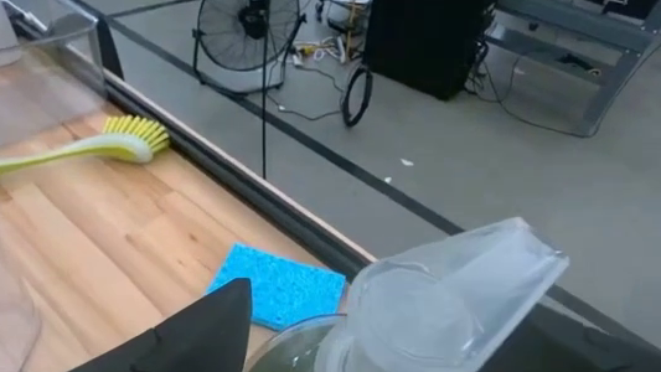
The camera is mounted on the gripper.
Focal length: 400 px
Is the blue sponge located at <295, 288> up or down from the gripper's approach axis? down
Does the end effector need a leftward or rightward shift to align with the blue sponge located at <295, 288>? left
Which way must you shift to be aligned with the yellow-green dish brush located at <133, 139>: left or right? left
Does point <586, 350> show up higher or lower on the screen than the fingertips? lower
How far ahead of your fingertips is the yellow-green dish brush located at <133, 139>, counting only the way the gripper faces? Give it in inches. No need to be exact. 13 in
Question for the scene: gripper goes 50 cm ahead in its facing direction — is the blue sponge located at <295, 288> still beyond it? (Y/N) N
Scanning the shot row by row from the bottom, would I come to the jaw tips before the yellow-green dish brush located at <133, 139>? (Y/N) Y
